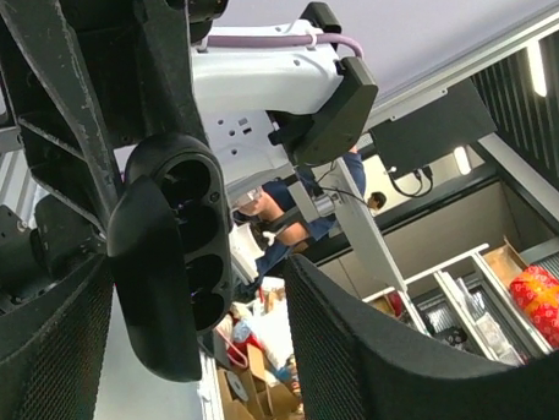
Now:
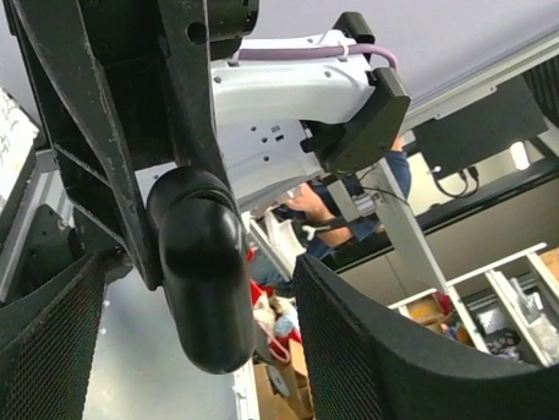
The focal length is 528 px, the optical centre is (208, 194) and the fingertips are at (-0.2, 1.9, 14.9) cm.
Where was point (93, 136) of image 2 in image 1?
[64, 102]
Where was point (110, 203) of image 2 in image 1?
[82, 180]
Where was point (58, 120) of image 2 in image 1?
[23, 92]
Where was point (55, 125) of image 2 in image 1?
[20, 97]
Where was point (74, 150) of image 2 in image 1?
[41, 123]
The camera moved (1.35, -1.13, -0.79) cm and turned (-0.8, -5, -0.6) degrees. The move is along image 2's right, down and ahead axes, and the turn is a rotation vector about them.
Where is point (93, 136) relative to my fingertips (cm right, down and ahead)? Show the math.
Match in image 1: (64, 102)
Lens distortion: small
With the camera's turn undone = (64, 102) rotated by (0.8, 5, 0.6) degrees = (113, 95)
Shift in y = 95 - 136 = -41 px
Pixels from centre = 95 - 194 = -99 px
Depth = (focal length * move down - pixels from centre * move ahead) / shift = (528 * (-1.13) - (-99) * (-0.79)) / (-41) = (-596.64 - 78.21) / (-41) = -674.85 / (-41) = 16.5 cm
Right of the camera = (x - centre x) * depth / focal length = (93 - 208) * 16.5 / 528 = -3.6 cm
Down from the camera = (y - centre y) * depth / focal length = (136 - 194) * 16.5 / 528 = -1.8 cm
Offset = (right, down, depth) - fingertips = (-3.6, -1.8, 16.5) - (-0.2, 1.9, 14.9) = (-3.4, -3.7, 1.6) cm
If I closed now, would that point be between the fingertips? no
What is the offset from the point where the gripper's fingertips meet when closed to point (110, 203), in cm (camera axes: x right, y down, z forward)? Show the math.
Match in image 1: (82, 180)
Lens distortion: small
With the camera's turn undone = (82, 180) rotated by (0.8, 5, 0.6) degrees = (130, 172)
Shift in y = 172 - 203 = -31 px
Pixels from centre = 172 - 194 = -22 px
Depth = (focal length * move down - pixels from centre * move ahead) / shift = (528 * (-1.13) - (-22) * (-0.79)) / (-31) = (-596.64 - 17.38) / (-31) = -614.02 / (-31) = 19.8 cm
Right of the camera = (x - centre x) * depth / focal length = (110 - 208) * 19.8 / 528 = -3.7 cm
Down from the camera = (y - centre y) * depth / focal length = (203 - 194) * 19.8 / 528 = 0.3 cm
Offset = (right, down, depth) - fingertips = (-3.7, 0.3, 19.8) - (-0.2, 1.9, 14.9) = (-3.5, -1.6, 4.9) cm
If I closed now, would that point be between the fingertips? no
